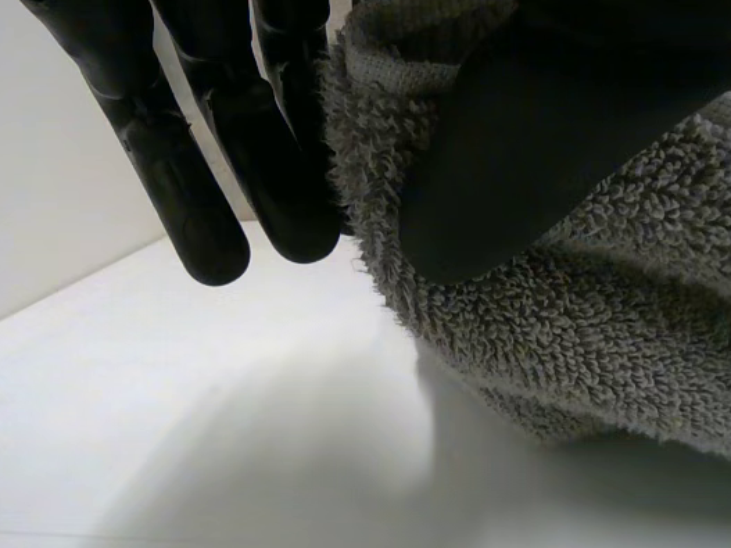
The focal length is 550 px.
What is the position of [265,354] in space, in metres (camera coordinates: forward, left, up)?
(0.306, 0.056, -0.045)

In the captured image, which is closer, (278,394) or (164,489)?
(164,489)

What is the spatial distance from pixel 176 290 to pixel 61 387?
0.524 ft

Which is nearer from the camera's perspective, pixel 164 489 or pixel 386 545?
pixel 386 545

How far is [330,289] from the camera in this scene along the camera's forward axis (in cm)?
40.9

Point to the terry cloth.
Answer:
(645, 319)

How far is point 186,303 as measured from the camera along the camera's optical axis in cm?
40.6

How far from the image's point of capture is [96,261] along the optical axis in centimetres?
53.6

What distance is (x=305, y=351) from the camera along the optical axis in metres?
0.306

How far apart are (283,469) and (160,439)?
0.204 ft

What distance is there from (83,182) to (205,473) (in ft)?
1.370

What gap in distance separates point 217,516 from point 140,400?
0.346 ft

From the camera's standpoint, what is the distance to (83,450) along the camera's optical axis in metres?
0.229

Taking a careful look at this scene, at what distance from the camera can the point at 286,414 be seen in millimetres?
241

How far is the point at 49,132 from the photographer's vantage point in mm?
483

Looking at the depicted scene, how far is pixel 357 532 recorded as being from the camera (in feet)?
0.555

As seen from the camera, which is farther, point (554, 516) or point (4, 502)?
point (4, 502)

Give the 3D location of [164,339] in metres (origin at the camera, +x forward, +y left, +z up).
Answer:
(0.340, 0.125, -0.041)
